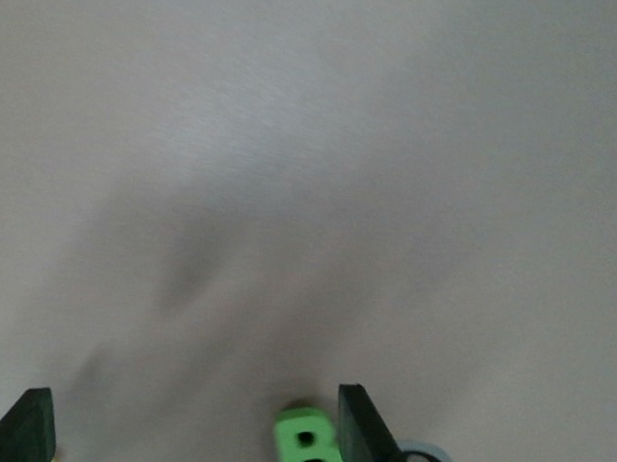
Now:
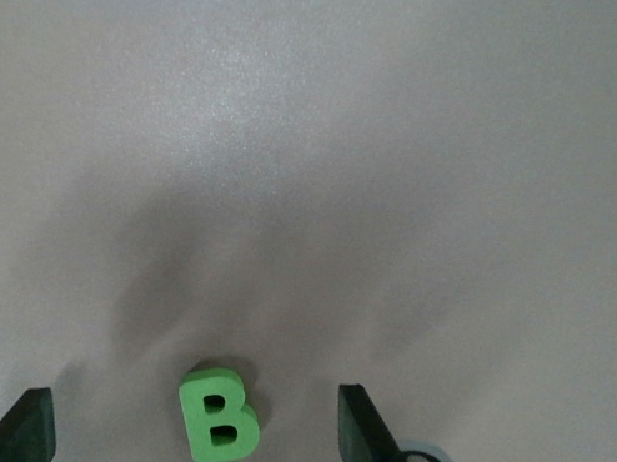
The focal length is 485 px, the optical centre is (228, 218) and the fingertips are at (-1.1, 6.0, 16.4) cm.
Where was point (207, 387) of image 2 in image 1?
[299, 426]
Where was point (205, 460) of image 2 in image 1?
out of view
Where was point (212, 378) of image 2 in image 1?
[304, 418]
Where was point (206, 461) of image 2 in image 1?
out of view
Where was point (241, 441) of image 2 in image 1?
out of view
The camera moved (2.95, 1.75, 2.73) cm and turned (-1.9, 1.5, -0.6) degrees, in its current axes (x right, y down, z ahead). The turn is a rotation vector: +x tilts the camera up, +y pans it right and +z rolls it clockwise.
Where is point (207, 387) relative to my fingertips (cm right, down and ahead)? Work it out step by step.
Same point in image 1: (299, 426)
Lens distortion: small
Corrected for the turn = (299, 426) rotated by (1.9, -1.5, 0.6) degrees = (283, 407)
Disparity in x = 283 − 207 = 76 px
Pixels from centre = 283 − 228 = 55 px
Depth = (focal length × move right − pixels from centre × move ahead) / disparity = (485 × 2.95 − 55 × 2.73) / 76 = (1430.75 − 150.15) / 76 = 1280.6 / 76 = 16.8 cm
Right of the camera = (x − centre x) × depth / focal length = (207 − 228) × 16.8 / 485 = -0.7 cm
Down from the camera = (y − centre y) × depth / focal length = (387 − 218) × 16.8 / 485 = 5.9 cm
Offset = (right, down, depth) − fingertips = (-0.7, 5.9, 16.8) − (-1.1, 6.0, 16.4) = (0.4, -0.1, 0.4) cm
Would the fingertips close on that exact spot? yes
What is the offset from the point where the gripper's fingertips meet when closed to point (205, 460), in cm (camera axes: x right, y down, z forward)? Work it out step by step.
Same point in image 1: out of view, so can't triangulate
Depth by eye ≈ 16.6 cm
Right of the camera = (x − centre x) × depth / focal length = (205 − 228) × 16.6 / 485 = -0.8 cm
Down from the camera = (y − centre y) × depth / focal length = (460 − 218) × 16.6 / 485 = 8.3 cm
Offset = (right, down, depth) − fingertips = (-0.8, 8.3, 16.6) − (-1.1, 6.0, 16.4) = (0.3, 2.3, 0.2) cm
Would the fingertips close on that exact spot? no
